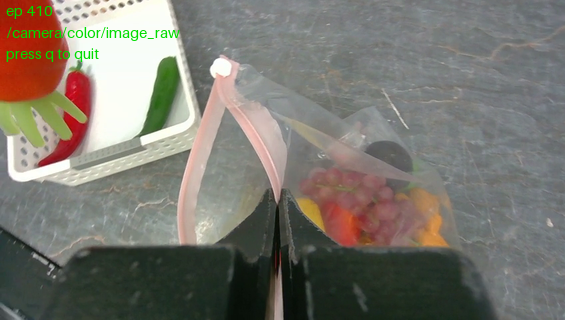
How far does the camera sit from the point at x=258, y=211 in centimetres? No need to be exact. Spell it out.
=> Eleven centimetres.
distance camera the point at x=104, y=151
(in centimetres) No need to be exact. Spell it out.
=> Thirty-one centimetres.
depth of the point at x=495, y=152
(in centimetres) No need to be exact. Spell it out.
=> Thirty-eight centimetres.
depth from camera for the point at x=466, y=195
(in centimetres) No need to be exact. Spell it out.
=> Thirty-six centimetres.
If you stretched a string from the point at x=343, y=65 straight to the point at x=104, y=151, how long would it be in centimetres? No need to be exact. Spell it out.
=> Thirty-four centimetres.
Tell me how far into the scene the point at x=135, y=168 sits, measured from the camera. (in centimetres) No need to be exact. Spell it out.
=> Thirty-nine centimetres.
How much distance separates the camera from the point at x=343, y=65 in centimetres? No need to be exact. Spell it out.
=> Forty-three centimetres.
